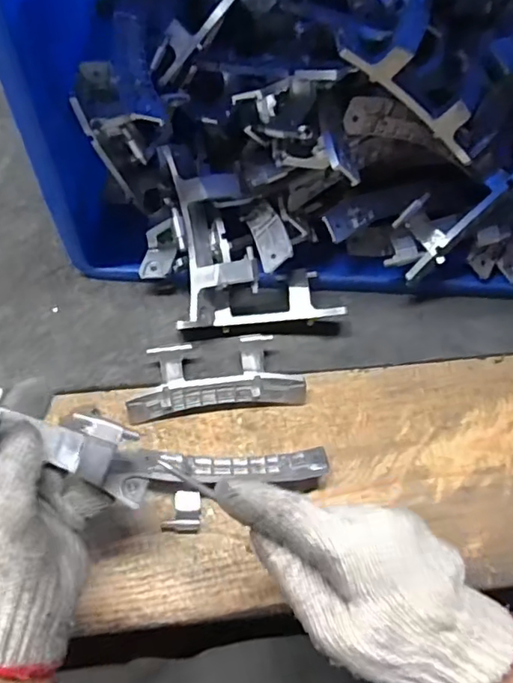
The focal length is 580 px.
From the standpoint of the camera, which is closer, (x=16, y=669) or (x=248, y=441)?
(x=16, y=669)

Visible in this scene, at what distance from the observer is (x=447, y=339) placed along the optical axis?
0.56 meters

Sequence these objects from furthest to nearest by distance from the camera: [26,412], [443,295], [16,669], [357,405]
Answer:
[443,295] → [357,405] → [26,412] → [16,669]

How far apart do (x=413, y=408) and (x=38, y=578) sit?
345 millimetres

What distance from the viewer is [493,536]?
46.8 centimetres

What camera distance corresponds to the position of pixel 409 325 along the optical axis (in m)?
0.56

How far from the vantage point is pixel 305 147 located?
1.551ft

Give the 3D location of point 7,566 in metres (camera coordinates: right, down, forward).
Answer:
(-0.133, 0.121, 0.292)

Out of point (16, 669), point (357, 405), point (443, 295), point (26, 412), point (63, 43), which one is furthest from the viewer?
point (443, 295)

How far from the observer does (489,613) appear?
32.3 centimetres

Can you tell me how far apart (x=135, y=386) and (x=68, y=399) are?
0.198 feet

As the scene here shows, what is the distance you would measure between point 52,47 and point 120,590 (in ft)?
1.34

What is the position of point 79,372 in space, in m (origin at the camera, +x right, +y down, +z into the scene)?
(-0.160, 0.029, 0.510)

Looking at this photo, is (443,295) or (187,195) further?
(443,295)

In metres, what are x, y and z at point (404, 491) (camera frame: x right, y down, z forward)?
(0.122, 0.127, 0.483)

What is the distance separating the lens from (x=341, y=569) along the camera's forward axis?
0.974ft

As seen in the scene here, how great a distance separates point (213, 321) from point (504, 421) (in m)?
0.27

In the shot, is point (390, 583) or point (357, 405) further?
point (357, 405)

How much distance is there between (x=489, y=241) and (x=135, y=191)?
328 millimetres

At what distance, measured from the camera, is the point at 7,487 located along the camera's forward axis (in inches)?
12.43

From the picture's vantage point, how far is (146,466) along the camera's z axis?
1.489 ft

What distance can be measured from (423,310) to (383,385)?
90 millimetres

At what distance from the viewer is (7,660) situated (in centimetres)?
28.6
